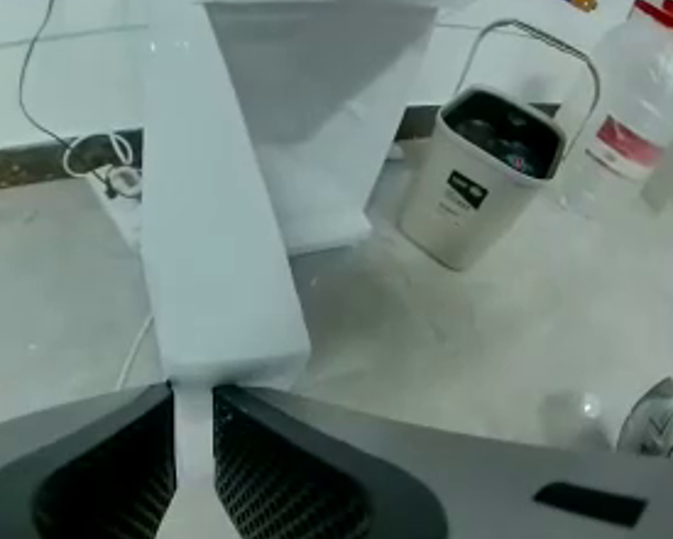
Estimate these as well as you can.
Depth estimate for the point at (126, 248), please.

About 514 mm.

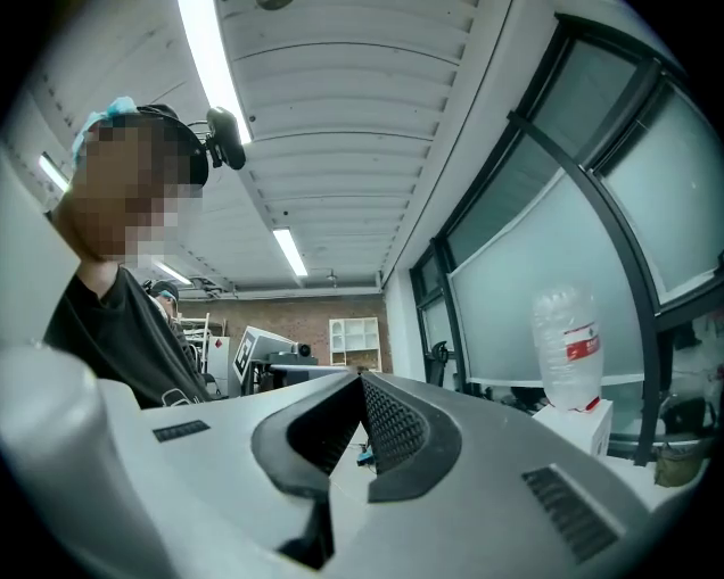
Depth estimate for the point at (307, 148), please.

About 1247 mm.

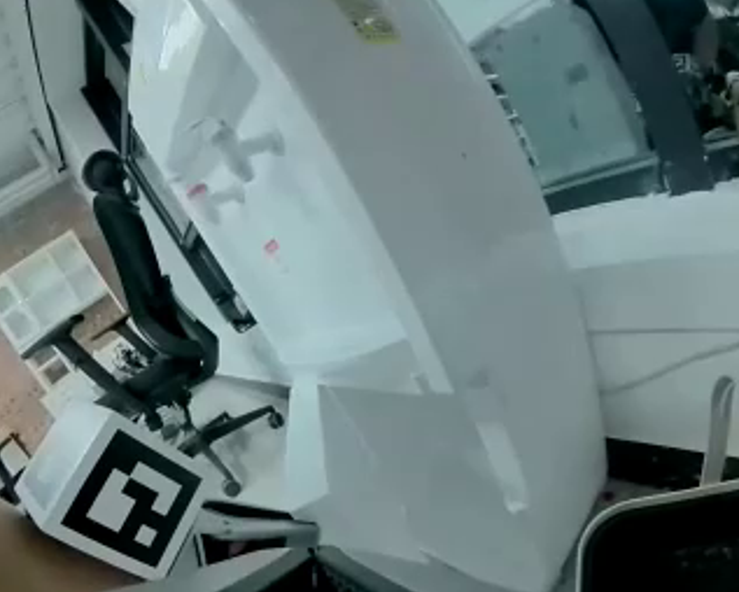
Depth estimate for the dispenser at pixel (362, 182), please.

About 242 mm.

